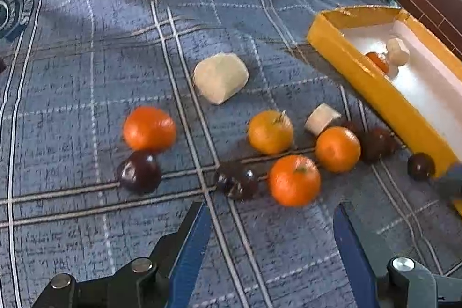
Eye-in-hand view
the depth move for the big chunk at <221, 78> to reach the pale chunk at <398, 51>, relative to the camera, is farther
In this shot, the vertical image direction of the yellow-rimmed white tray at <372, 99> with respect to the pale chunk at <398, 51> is down.
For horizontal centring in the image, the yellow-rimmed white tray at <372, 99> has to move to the left.
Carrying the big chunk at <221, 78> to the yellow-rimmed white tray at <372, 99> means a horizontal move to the right in the frame.
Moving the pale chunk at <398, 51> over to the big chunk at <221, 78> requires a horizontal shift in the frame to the left.
